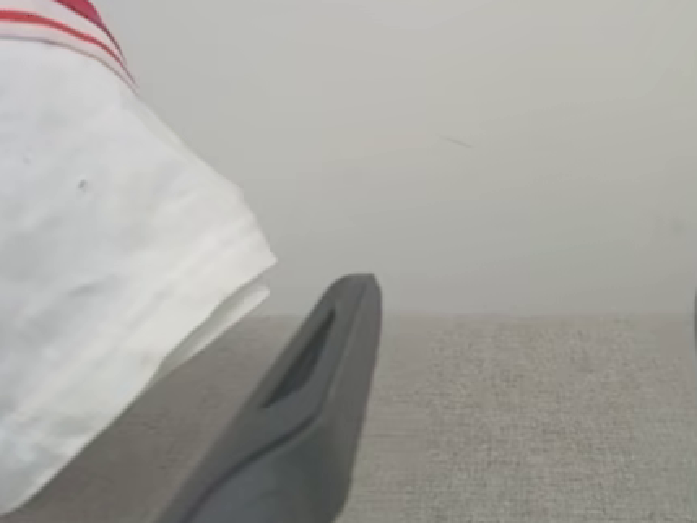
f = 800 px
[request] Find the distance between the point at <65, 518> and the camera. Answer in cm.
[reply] About 29.5 centimeters from the camera.
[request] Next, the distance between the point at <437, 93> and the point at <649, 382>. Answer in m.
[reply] That's roughly 0.258 meters.
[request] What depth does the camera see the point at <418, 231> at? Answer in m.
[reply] It's about 0.567 meters away.
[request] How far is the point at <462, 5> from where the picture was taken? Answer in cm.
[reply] Close to 48.7 centimeters.
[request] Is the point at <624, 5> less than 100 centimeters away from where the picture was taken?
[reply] Yes
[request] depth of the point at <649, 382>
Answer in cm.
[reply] Roughly 32.7 centimeters from the viewpoint.
